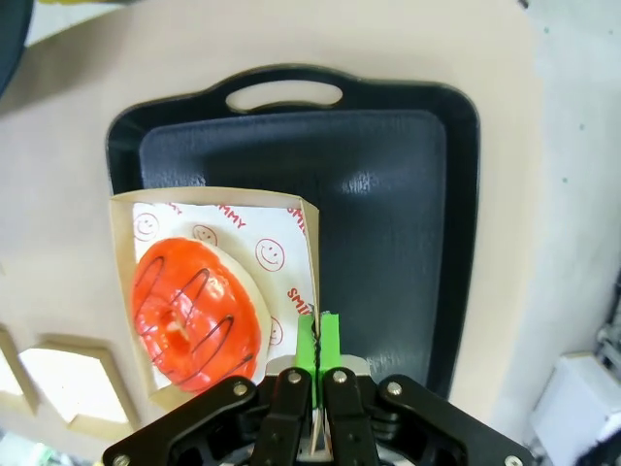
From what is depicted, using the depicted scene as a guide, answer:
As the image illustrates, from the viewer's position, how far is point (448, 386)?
30.7cm

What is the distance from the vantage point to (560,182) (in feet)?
3.669

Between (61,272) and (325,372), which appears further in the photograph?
(61,272)

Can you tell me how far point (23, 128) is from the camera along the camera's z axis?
257 millimetres

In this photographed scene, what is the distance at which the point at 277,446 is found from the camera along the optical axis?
74 millimetres

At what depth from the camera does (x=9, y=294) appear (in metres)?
0.318

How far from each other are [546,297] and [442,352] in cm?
135.7

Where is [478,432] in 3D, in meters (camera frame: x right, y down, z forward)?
(0.042, 0.048, 0.073)

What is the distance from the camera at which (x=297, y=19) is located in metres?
0.235

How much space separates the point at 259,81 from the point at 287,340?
16.7 centimetres

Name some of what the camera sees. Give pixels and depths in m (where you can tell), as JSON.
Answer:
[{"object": "red donut", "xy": [217, 330], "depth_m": 0.159}, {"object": "cardboard box", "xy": [193, 197]}]

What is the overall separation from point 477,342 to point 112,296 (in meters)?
0.376

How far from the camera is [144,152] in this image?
0.867 ft

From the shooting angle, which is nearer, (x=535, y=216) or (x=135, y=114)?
(x=135, y=114)

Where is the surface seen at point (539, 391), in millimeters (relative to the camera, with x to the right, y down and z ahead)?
(1244, 822, 1509)

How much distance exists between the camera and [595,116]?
3.319ft

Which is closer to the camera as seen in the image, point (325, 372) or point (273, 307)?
point (325, 372)

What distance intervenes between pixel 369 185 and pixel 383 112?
5.9 centimetres
